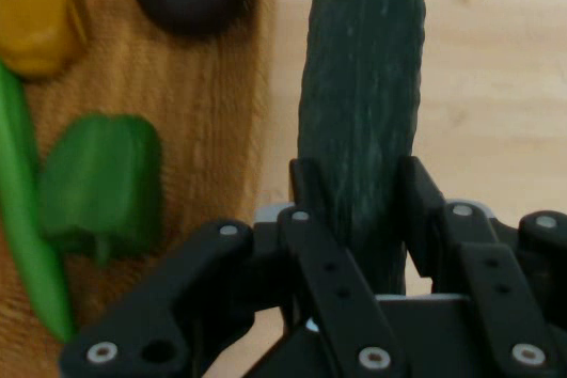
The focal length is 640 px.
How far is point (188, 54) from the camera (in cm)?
44.8
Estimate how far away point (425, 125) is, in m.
0.42
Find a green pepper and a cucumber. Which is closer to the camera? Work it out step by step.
Green pepper: pixel (98, 180), depth ~ 35.3 cm
Cucumber: pixel (360, 103), depth ~ 19.0 cm
Compare the depths: 19.0 < 35.3
Answer: cucumber
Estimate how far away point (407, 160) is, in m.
0.19
